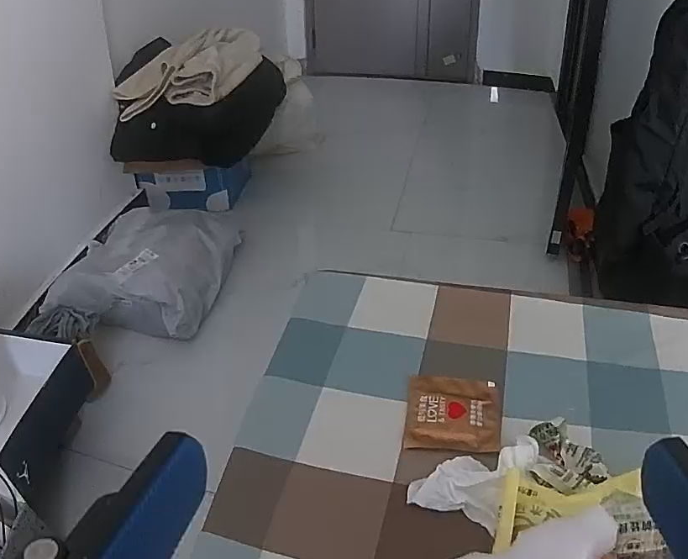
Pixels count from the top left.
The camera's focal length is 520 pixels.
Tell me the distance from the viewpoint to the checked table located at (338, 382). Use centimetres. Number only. 36.4
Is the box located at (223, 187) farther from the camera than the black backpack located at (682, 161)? Yes.
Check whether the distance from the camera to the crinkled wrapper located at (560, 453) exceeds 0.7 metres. No.
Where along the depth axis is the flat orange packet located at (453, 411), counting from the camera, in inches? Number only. 13.1
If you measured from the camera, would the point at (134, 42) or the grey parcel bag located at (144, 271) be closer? grey parcel bag located at (144, 271)
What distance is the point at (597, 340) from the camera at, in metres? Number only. 0.376
